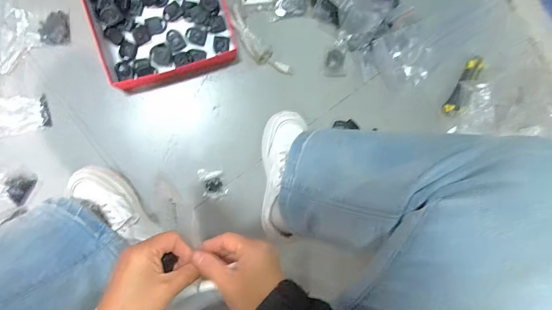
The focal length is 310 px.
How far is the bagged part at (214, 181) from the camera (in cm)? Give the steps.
Edges: (205, 169), (213, 198)
Physical span ~ 6.1 cm
Span in pixels = sqrt((213 - 205)**2 + (198 - 169)**2) = 30 px
Depth = focal length * physical span / span in pixels = 310 * 6.1 / 30 = 63.0 cm
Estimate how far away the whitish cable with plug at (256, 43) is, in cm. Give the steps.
Edges: (232, 5), (291, 74)
Physical span ~ 17.2 cm
Span in pixels = sqrt((291 - 232)**2 + (74 - 5)**2) = 91 px
Depth = focal length * physical span / span in pixels = 310 * 17.2 / 91 = 58.6 cm
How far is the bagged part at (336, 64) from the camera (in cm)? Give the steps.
Edges: (335, 48), (335, 77)
Physical span ~ 5.8 cm
Span in pixels = 77 - 48 = 29 px
Depth = focal length * physical span / span in pixels = 310 * 5.8 / 29 = 62.0 cm
